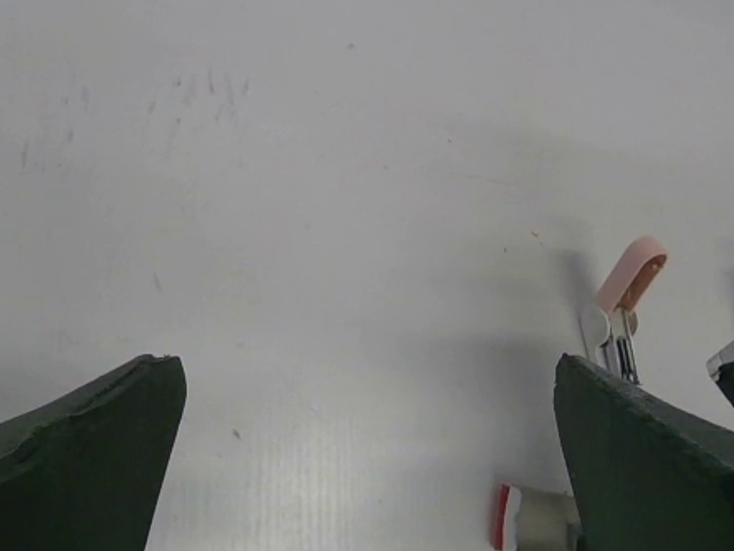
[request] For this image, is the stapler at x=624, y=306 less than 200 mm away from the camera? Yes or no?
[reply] no
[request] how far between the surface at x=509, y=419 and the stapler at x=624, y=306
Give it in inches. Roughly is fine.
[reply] roughly 4 in
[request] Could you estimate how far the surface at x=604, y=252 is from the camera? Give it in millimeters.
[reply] roughly 459 mm
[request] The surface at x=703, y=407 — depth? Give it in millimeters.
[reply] roughly 456 mm
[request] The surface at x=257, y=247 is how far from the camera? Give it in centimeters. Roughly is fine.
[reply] roughly 37 cm
